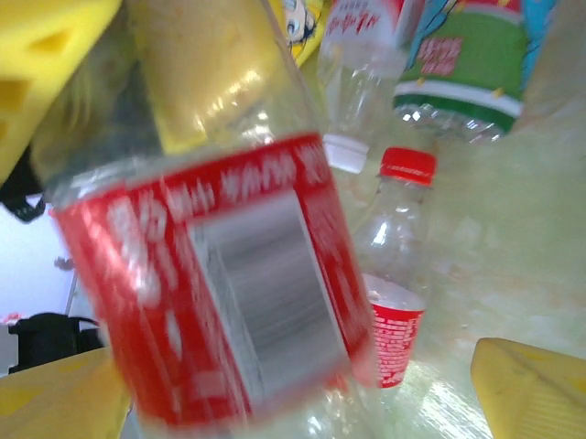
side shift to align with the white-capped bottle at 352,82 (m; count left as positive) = -0.033
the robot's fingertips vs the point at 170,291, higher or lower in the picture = lower
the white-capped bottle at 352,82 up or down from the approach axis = up
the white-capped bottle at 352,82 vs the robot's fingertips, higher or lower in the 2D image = higher
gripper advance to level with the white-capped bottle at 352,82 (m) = 0.162
